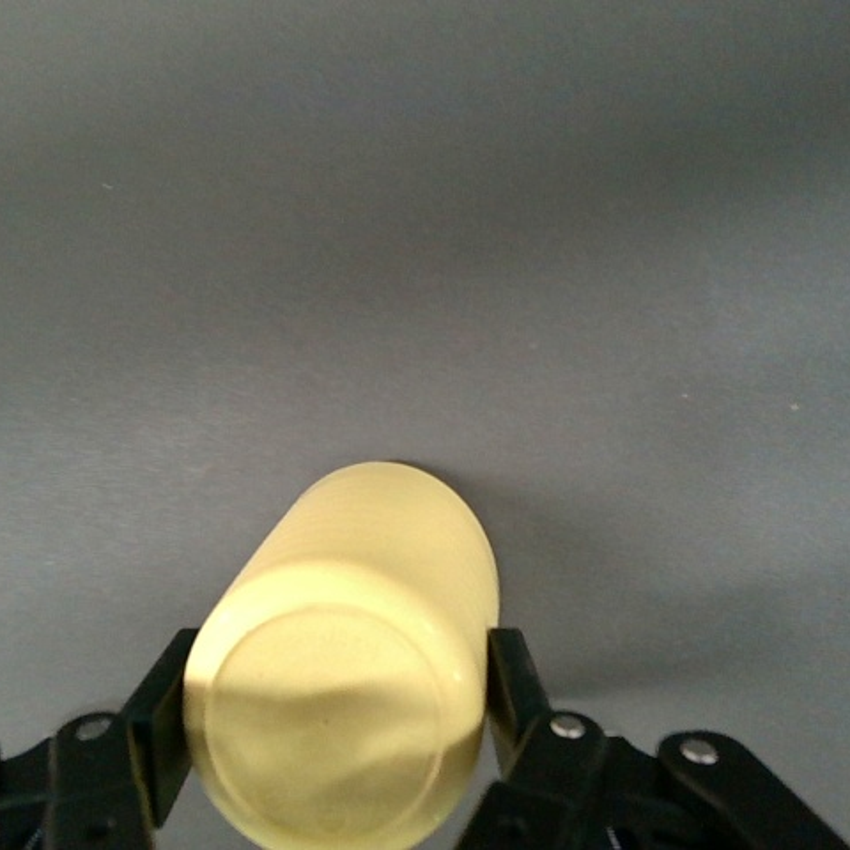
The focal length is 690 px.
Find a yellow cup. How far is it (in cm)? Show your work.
Pixel: (333, 707)
Opposite edges: (197, 637), (484, 677)
Size in the image = √((484 - 197)² + (677 - 637)²) = 290 px
Real size ≈ 5.4 cm
Depth = focal length · real size / size in the image = 690 · 5.4 / 290 = 12.8 cm
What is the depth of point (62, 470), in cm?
21.8
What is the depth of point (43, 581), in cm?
22.0
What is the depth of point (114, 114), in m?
0.21
